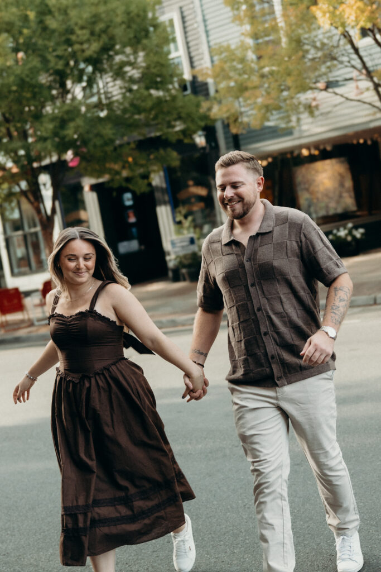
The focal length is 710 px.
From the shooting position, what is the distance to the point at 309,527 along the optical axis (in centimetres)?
410

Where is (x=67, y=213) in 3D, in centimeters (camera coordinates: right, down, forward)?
(-396, -232, 2283)

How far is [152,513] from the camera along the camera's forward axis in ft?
11.2

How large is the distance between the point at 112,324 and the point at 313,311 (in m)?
0.99

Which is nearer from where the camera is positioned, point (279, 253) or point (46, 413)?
point (279, 253)

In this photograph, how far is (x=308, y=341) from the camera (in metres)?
3.21

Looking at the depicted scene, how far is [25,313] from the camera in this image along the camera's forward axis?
20.0 metres

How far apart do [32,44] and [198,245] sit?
6.96 m

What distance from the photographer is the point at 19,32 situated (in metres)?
15.0

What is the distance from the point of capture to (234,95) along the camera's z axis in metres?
15.7

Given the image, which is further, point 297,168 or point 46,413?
point 297,168

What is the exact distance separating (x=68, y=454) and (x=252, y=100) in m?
12.9

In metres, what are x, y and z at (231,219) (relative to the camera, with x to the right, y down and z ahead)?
(0.21, -0.33, 3.56)

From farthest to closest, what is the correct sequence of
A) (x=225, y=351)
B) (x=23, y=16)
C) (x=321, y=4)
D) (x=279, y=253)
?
1. (x=23, y=16)
2. (x=321, y=4)
3. (x=225, y=351)
4. (x=279, y=253)

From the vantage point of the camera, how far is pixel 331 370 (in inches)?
135

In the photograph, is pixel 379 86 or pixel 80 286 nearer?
pixel 80 286

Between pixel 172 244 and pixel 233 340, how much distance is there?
16.1 meters

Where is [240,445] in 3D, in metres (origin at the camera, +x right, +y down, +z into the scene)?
(0.40, 1.28, 5.73)

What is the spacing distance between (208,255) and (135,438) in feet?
3.25

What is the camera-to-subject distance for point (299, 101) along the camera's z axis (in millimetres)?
15266

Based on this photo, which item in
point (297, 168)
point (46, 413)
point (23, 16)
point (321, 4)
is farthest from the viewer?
point (297, 168)

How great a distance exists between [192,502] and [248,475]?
0.50 meters

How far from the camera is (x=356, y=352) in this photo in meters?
8.27
